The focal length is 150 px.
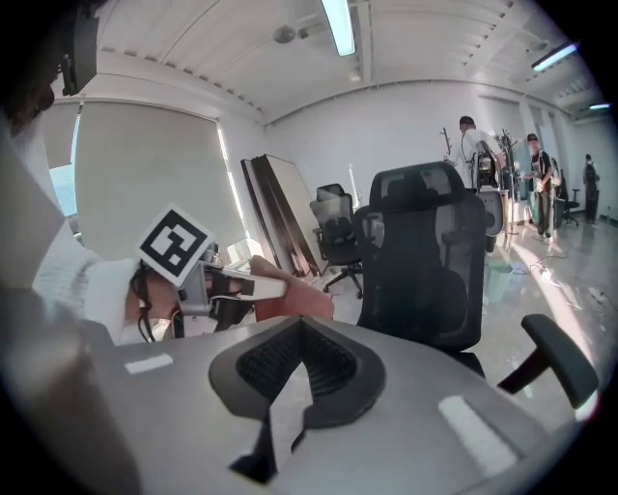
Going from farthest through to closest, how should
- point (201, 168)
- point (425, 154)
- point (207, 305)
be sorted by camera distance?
point (425, 154) → point (201, 168) → point (207, 305)

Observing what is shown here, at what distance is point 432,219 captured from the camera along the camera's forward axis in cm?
43.3

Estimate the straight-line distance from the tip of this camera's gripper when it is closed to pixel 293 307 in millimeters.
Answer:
110

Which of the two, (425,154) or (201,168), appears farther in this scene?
(425,154)

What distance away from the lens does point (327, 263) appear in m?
2.198

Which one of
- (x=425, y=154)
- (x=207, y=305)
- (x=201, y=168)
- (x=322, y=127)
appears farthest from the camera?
(x=322, y=127)

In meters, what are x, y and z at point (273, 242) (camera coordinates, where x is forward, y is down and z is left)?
(1.995, -0.021, 0.459)

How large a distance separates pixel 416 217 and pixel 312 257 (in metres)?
1.550

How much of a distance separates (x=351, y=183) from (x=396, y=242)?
6.812ft

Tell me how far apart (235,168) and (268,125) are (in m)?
1.384

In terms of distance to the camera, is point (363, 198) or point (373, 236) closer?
point (373, 236)

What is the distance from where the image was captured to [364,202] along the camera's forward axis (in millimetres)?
2285

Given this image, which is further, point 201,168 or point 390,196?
point 201,168

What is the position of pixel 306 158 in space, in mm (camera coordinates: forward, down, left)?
(2363, -1508, 6)

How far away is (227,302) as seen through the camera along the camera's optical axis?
0.572 ft

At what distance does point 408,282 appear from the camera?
0.453 m

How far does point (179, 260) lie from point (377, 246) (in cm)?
58.2

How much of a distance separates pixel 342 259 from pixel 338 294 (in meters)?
0.440

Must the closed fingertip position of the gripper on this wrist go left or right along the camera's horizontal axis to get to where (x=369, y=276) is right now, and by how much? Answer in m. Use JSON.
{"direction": "right", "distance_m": 0.250}

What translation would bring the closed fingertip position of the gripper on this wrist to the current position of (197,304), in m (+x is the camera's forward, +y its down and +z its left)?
(0.014, 0.007, 0.103)

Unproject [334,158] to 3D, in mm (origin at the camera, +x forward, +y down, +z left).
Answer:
(2221, -1431, -463)

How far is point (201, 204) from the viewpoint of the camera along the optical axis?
144.2 centimetres

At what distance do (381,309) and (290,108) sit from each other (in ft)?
10.238

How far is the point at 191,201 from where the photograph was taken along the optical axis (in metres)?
1.329

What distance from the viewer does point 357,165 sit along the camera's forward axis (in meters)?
2.142

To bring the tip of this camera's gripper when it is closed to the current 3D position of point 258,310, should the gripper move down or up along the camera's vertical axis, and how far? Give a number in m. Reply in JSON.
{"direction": "down", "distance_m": 0.046}

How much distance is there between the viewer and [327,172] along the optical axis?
7.693 feet
